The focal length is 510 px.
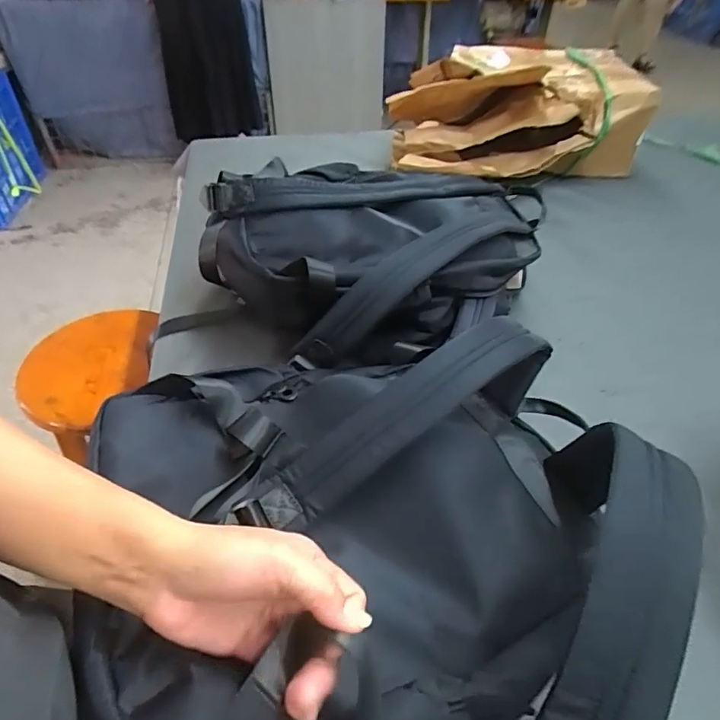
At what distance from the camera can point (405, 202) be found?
651 mm

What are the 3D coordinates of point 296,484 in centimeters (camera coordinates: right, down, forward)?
(-4.6, 9.1, 37.0)

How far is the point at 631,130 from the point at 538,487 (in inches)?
28.82

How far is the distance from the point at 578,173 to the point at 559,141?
0.079 meters

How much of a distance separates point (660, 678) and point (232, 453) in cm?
29.9

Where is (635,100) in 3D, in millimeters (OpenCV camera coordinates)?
(449, -422, 825)

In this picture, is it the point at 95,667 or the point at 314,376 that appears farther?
the point at 314,376

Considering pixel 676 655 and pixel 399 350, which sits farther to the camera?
pixel 399 350

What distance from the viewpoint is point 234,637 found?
0.883 feet

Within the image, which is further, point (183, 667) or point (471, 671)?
point (471, 671)

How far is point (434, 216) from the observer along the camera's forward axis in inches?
25.52

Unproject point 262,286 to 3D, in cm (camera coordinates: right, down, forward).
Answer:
(-10.7, -8.0, 55.4)

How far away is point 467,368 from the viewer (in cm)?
40.4

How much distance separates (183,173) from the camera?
1.229 meters

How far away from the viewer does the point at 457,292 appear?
1.828 ft

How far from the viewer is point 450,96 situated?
34.80 inches

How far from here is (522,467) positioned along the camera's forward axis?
1.359ft

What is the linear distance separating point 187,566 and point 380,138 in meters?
1.008

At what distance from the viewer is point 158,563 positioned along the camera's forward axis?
0.811ft

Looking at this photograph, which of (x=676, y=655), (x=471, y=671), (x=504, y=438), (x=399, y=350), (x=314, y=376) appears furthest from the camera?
(x=399, y=350)

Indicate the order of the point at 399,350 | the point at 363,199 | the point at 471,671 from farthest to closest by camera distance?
the point at 363,199
the point at 399,350
the point at 471,671

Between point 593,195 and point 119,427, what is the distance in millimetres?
855

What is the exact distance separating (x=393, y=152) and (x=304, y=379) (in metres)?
0.669
